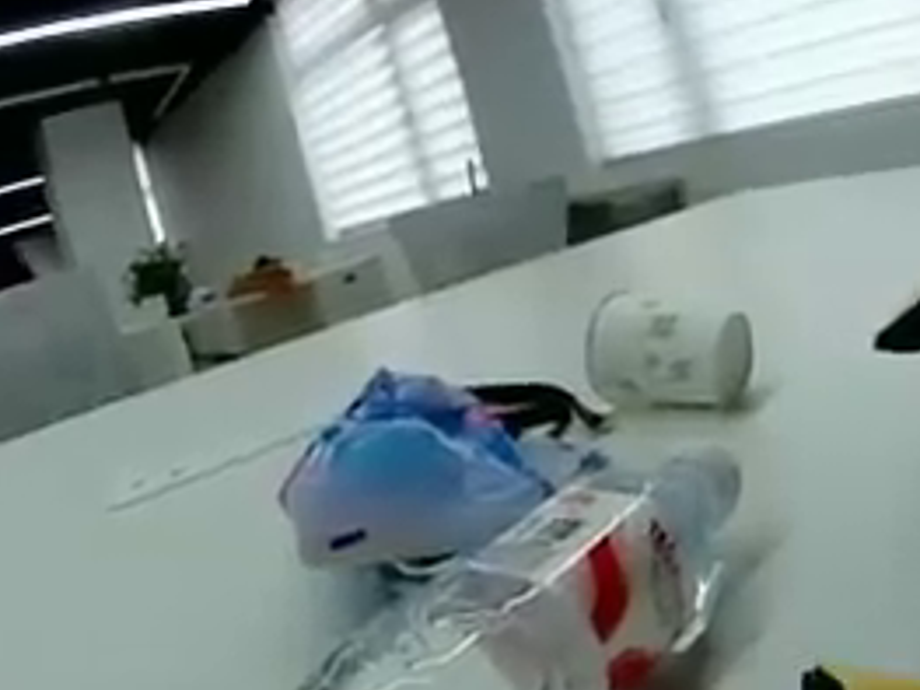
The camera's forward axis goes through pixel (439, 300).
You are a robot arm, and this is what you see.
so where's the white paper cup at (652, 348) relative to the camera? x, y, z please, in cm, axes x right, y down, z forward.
(14.3, 0.7, 40.5)

